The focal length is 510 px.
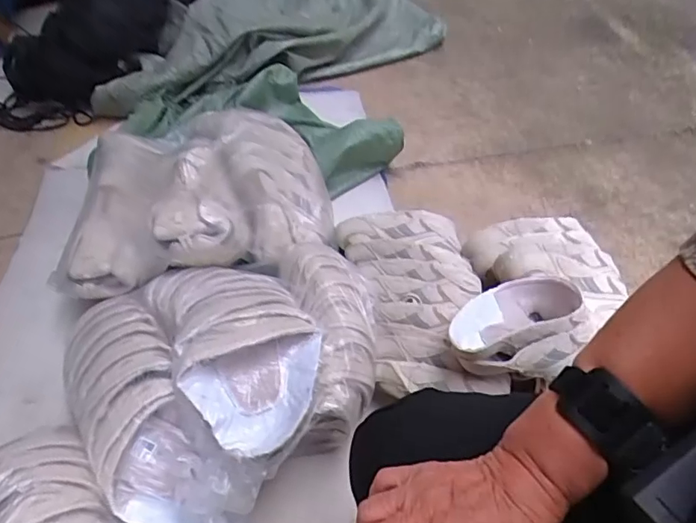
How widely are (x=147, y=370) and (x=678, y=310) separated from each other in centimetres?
60.4

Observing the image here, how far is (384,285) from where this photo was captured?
0.839m

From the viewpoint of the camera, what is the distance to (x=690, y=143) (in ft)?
4.246

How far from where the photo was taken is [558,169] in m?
1.195

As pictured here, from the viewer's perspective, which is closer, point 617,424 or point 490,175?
point 617,424

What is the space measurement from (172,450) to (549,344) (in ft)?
1.689

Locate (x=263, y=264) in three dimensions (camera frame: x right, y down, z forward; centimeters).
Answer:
(-14.6, 0.6, 89.5)

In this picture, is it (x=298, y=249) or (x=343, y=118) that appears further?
(x=343, y=118)

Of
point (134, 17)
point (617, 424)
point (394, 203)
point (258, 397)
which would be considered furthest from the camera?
point (134, 17)

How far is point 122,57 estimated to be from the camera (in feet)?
5.053

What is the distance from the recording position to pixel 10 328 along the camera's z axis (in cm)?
94.1

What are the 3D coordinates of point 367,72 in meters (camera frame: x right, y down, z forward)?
(0.058, -0.549, 1.498)

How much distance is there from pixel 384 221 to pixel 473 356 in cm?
34.9

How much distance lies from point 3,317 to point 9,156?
0.578m

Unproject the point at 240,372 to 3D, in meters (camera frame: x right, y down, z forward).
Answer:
(-0.138, 0.142, 0.661)

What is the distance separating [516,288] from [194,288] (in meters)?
0.491

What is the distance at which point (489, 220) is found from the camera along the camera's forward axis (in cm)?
110.9

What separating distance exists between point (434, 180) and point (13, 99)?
126.3 cm

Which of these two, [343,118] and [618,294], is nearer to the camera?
[618,294]

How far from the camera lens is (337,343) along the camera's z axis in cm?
69.7

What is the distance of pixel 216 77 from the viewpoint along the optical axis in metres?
1.394

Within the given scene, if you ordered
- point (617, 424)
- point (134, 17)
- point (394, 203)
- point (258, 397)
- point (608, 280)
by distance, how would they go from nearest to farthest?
point (617, 424), point (258, 397), point (608, 280), point (394, 203), point (134, 17)

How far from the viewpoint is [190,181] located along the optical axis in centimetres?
88.4
